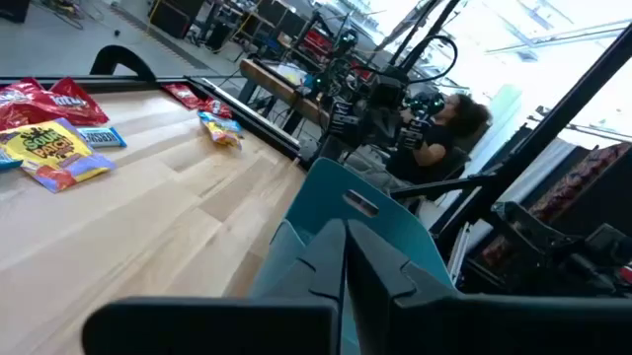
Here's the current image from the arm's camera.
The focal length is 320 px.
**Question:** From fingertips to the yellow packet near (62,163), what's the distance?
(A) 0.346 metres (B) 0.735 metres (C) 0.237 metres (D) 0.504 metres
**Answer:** (A)

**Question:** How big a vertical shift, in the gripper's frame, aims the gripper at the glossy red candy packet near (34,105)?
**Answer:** up: 0.016 metres

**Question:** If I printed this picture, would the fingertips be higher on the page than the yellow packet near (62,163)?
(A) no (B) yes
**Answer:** (A)

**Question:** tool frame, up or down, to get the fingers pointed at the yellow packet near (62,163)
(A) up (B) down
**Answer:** (B)

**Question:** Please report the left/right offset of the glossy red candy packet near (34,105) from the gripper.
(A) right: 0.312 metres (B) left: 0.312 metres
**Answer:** (B)

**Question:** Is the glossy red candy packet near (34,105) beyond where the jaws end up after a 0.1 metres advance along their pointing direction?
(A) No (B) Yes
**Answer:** (B)

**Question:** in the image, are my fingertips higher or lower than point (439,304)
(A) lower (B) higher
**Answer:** (B)

